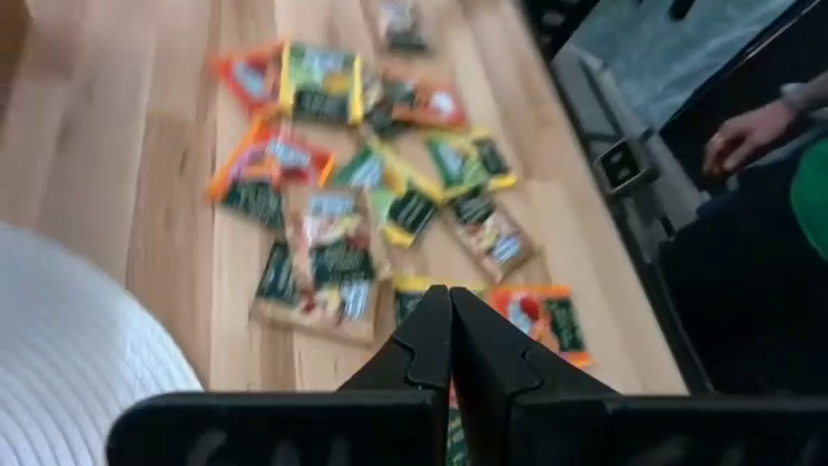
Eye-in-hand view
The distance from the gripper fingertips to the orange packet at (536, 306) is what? About 233 mm from the orange packet at (536, 306).
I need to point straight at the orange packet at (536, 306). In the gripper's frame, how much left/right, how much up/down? Move the gripper 81 mm to the right and 106 mm down.
